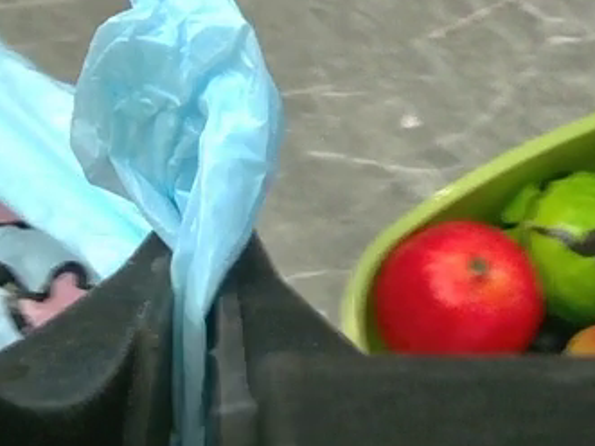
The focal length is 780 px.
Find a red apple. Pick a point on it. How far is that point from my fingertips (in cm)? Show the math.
Where the fingertips would meet: at (206, 226), depth ≈ 14.9 cm
Red apple: at (459, 303), depth ≈ 35.1 cm
Ahead = object depth − fingertip depth = 35.1 − 14.9 = 20.2 cm
Right of the fingertips ≈ 10.6 cm
Down from the fingertips ≈ 6.0 cm
Distance = √(ahead² + right² + down²) = √(20.2² + 10.6² + 6.0²) = 23.6 cm
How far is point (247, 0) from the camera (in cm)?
55.9
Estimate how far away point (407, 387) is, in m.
0.03
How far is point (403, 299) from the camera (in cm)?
36.7
